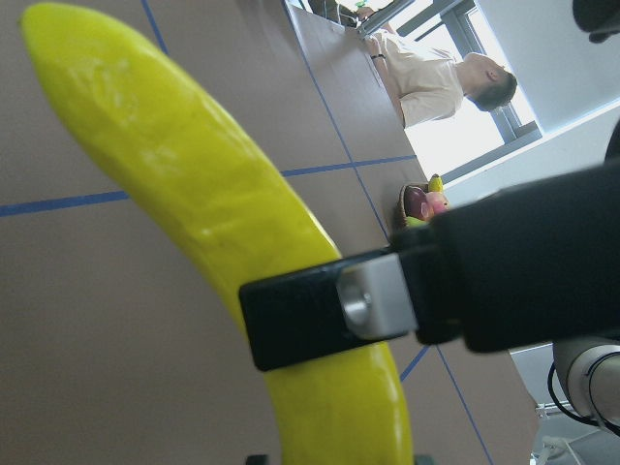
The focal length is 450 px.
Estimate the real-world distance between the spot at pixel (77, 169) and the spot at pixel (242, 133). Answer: approx 0.387 m
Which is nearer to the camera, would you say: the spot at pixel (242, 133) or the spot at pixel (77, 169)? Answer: The spot at pixel (242, 133), I think.
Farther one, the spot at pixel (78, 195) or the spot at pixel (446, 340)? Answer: The spot at pixel (78, 195) is further.
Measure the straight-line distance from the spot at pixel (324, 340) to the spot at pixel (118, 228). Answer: About 0.412 m apart.
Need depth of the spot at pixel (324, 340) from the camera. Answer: I'd estimate 0.112 m.
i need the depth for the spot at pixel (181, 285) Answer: Roughly 0.503 m.
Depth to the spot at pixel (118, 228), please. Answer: Somewhere near 0.469 m.
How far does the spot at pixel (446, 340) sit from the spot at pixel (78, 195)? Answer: That's roughly 0.438 m.
